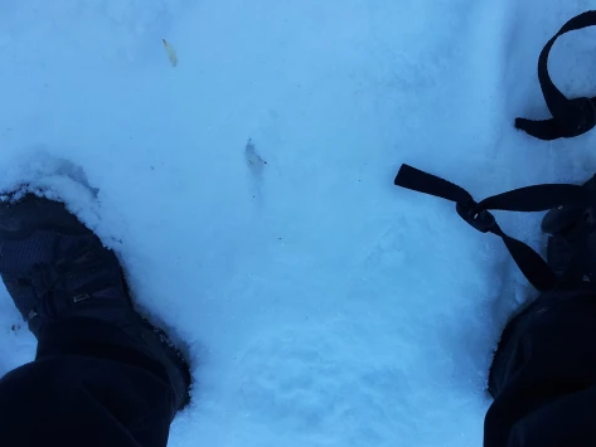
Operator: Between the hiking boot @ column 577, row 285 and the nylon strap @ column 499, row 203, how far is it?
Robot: about 11 cm
